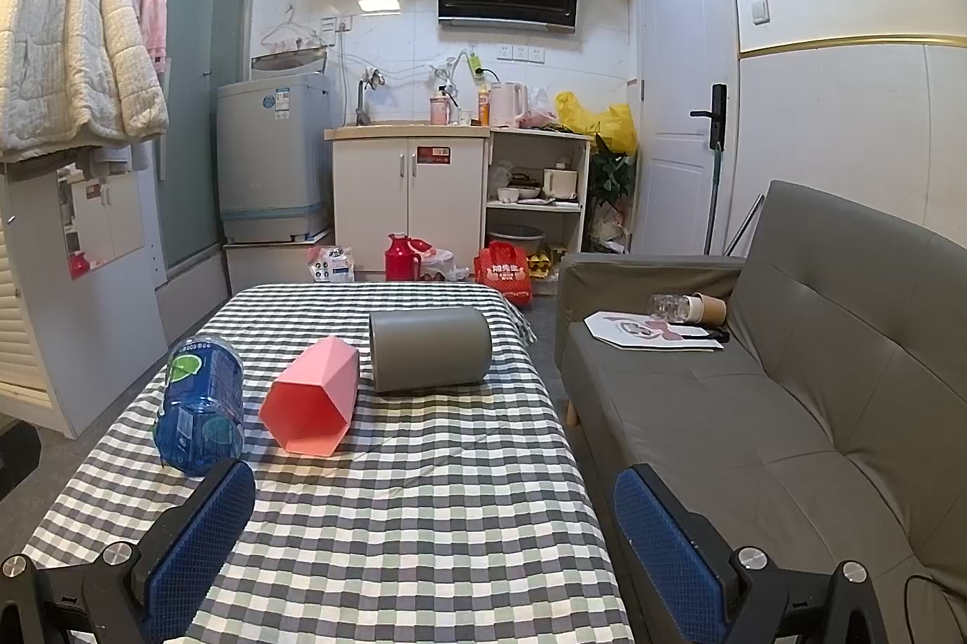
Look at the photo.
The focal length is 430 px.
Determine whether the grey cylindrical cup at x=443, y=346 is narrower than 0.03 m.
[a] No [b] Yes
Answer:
a
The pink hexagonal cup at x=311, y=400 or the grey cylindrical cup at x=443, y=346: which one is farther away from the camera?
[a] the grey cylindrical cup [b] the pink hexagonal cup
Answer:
a
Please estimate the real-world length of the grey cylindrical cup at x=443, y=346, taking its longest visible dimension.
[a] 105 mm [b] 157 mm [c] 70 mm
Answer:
a
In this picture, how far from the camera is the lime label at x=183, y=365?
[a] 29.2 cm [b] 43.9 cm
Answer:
a
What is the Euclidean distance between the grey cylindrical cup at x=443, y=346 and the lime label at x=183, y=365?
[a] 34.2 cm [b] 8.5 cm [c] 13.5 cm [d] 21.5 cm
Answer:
d
